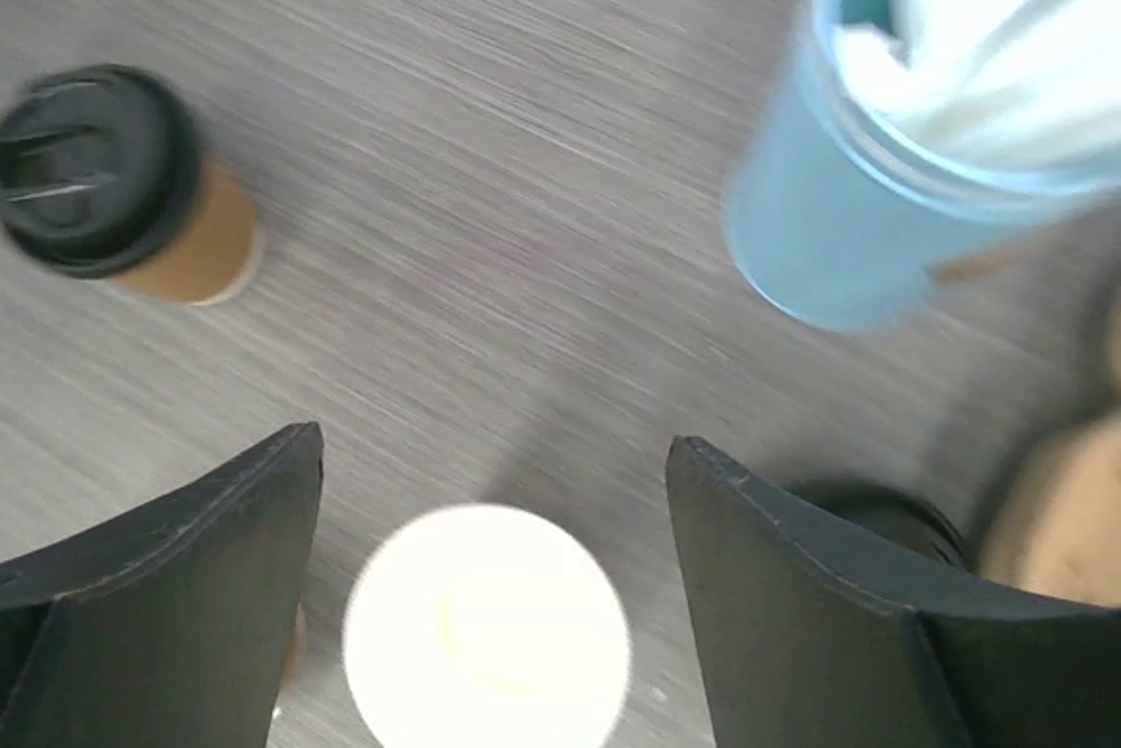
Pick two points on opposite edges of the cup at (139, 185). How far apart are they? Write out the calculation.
Real size: about 7.8 cm
Opposite edges: (35, 258), (201, 142)
Size in the image = sqrt((201 - 35)^2 + (258 - 142)^2) = 203 px
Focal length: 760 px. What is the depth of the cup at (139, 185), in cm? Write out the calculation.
Depth = focal length * real size / size in the image = 760 * 7.8 / 203 = 29.2 cm
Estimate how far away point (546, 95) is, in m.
0.384
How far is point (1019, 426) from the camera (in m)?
0.328
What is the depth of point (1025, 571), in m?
0.251
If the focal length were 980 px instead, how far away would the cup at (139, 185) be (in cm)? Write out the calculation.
Depth = focal length * real size / size in the image = 980 * 7.8 / 203 = 37.7 cm
